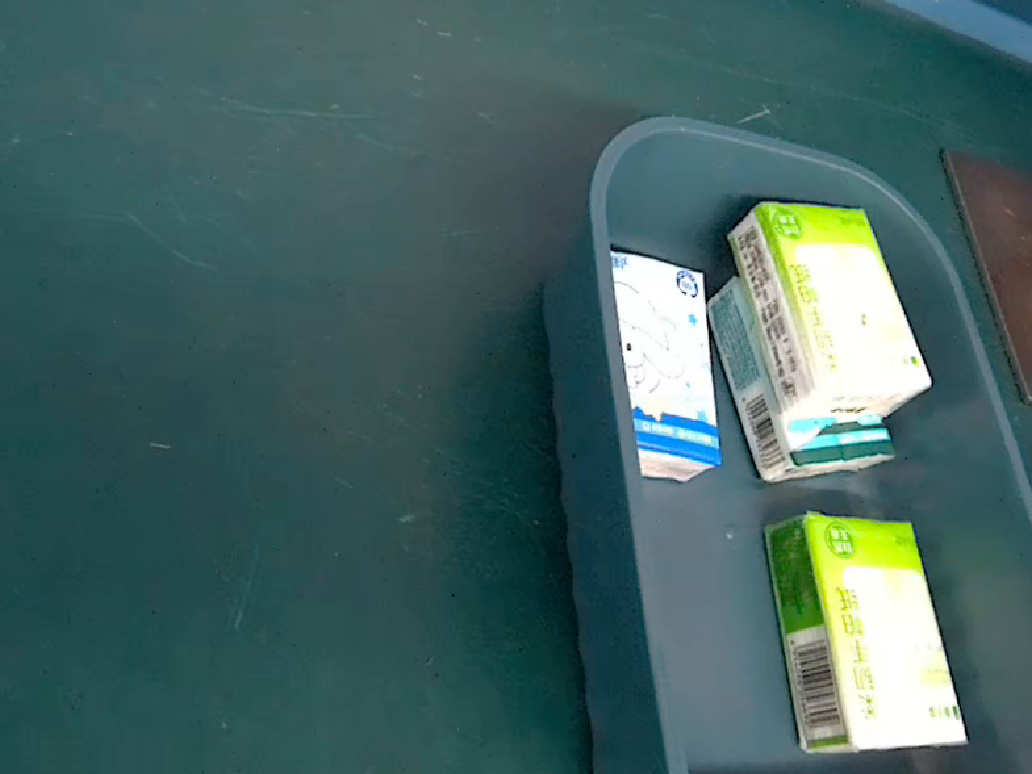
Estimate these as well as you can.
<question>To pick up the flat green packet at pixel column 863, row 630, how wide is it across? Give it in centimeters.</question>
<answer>5.5 cm</answer>
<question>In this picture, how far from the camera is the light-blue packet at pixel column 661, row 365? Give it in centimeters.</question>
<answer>30.0 cm</answer>
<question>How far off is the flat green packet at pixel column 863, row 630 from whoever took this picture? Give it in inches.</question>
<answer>11.3 in</answer>
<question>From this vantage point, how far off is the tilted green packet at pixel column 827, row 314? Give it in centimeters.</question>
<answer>30.5 cm</answer>
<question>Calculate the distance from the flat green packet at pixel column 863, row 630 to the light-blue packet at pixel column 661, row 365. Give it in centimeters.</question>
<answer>10.3 cm</answer>
